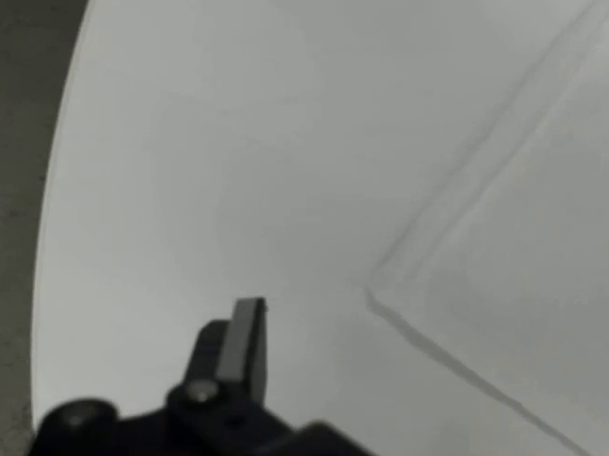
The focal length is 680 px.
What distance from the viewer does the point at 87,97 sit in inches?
9.38

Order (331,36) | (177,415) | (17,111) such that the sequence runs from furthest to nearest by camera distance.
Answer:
(17,111), (331,36), (177,415)

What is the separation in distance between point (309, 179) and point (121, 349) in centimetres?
9.4

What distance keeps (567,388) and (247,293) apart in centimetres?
12.3

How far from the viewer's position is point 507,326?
244 millimetres

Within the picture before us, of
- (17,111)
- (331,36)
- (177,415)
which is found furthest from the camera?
(17,111)

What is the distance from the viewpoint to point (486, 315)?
0.244 meters

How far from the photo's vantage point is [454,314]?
245 millimetres

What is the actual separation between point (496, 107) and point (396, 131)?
35 millimetres

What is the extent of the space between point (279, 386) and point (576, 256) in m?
0.118

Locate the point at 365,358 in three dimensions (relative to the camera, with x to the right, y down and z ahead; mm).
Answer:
(23, 48, 250)

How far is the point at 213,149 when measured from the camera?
0.239m

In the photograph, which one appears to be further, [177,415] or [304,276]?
[304,276]

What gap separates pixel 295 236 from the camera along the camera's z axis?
24.3 cm

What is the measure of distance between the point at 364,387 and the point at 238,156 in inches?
3.81

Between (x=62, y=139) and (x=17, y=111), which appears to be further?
(x=17, y=111)

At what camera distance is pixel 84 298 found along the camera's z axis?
25.1 cm

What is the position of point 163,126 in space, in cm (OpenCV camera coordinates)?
(-4.9, -3.5, 23.9)

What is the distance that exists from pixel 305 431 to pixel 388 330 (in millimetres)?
153

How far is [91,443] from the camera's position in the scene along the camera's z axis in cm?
9.9

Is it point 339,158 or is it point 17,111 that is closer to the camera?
point 339,158

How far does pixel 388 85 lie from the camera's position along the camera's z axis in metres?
0.233

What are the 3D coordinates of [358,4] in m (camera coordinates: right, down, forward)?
(0.018, -0.075, 0.229)
